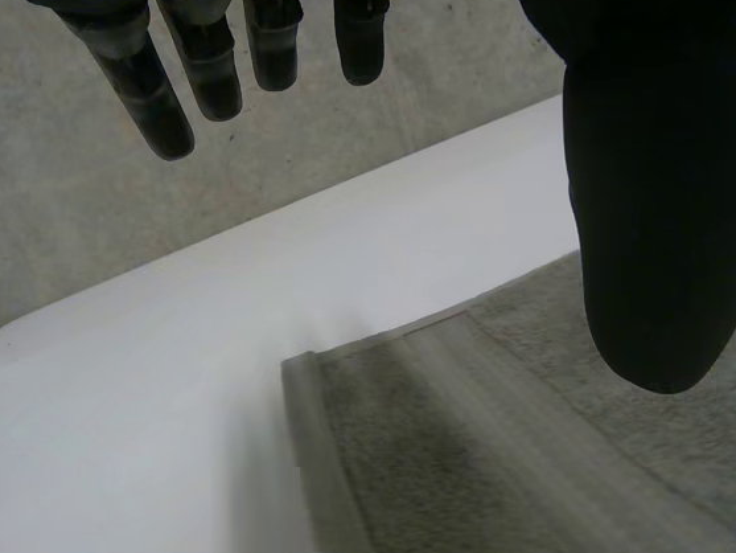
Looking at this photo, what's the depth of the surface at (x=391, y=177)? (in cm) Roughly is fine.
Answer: I'd estimate 62 centimeters.
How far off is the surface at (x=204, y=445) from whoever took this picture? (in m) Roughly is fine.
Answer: About 0.27 meters from the camera.
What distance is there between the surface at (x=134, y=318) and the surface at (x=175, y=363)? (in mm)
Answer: The distance is about 139 millimeters.
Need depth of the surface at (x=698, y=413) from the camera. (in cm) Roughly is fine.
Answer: Approximately 19 centimeters.
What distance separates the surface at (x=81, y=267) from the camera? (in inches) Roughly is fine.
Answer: Approximately 24 inches.
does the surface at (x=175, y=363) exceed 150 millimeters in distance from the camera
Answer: yes
